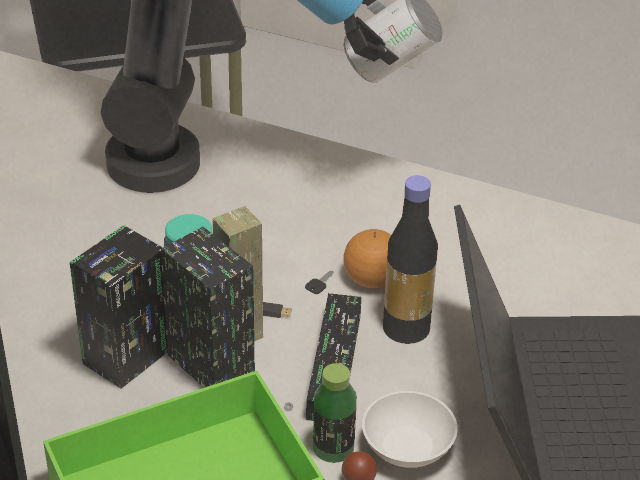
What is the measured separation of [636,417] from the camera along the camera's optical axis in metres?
1.658

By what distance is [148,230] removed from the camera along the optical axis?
1.921 metres

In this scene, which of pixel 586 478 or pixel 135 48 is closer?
pixel 586 478

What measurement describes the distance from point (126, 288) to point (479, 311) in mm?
403

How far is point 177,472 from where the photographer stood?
159.3 cm

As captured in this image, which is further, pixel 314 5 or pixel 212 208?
pixel 212 208

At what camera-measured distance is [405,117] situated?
3614mm

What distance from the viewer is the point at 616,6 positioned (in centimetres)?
405.3

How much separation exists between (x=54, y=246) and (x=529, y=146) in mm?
1873

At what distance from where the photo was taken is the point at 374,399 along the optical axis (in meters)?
1.689

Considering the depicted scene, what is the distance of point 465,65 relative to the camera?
3.804m

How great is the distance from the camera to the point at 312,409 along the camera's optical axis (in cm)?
164.7

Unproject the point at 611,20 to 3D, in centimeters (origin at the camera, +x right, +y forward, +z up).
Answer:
(82.5, 399.4, 62.1)

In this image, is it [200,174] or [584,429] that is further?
[200,174]

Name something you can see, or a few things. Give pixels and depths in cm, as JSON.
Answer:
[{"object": "ball", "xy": [359, 466], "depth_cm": 156.1}, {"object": "laptop", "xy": [556, 382], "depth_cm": 169.8}]

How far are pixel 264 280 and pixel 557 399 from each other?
0.417 meters

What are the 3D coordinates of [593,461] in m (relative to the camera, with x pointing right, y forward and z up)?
(0.311, 1.604, -0.252)

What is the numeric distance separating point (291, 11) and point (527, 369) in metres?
2.280
